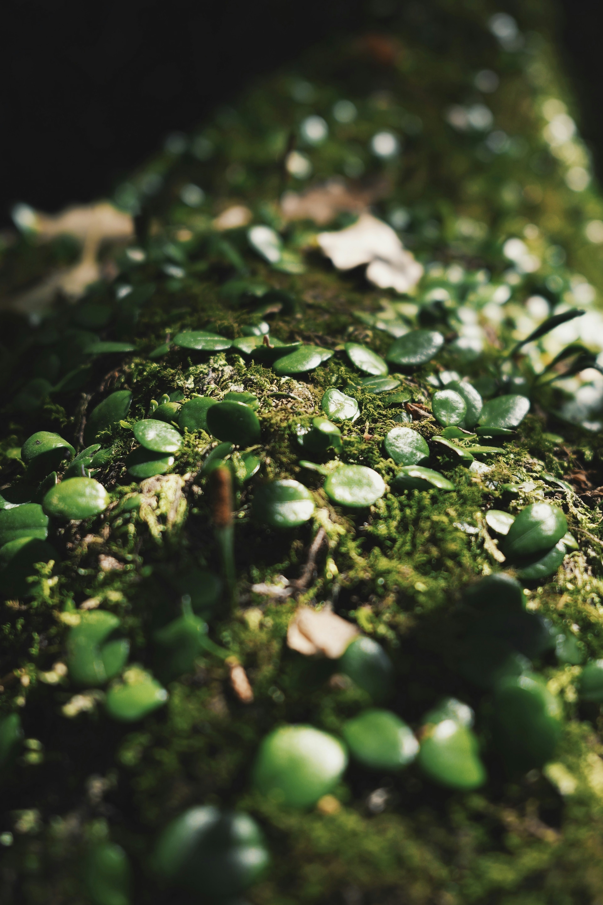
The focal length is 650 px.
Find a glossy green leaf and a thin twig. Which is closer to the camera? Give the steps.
Glossy green leaf: pixel (212, 852), depth ≈ 8.1 cm
Thin twig: pixel (310, 561), depth ≈ 11.1 cm
Compare the depths: 8.1 < 11.1
Closer to the camera: glossy green leaf
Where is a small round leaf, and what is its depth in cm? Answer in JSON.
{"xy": [76, 499], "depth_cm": 11.6}
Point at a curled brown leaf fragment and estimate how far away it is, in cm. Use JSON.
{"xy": [331, 200], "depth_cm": 23.7}
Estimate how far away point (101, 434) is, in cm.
13.3
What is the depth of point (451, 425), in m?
0.13
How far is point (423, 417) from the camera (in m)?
0.13
